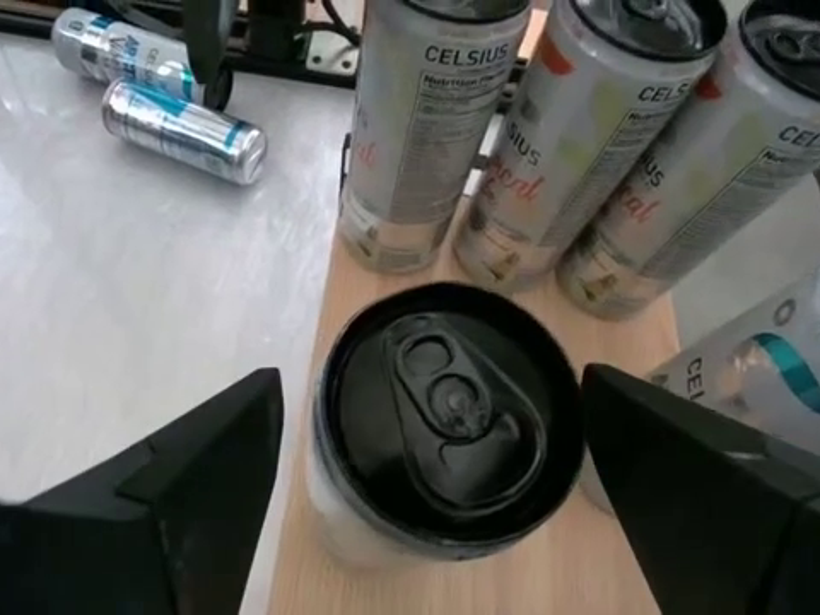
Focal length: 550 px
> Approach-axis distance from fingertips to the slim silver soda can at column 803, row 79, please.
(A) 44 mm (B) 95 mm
(B)
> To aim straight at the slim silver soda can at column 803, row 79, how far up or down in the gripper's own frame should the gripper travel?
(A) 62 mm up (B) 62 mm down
(A)
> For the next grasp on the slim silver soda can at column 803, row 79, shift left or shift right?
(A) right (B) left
(A)
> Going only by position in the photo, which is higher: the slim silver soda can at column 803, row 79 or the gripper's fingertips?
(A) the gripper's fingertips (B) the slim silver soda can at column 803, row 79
(B)
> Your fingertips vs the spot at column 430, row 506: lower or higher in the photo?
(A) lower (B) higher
(B)
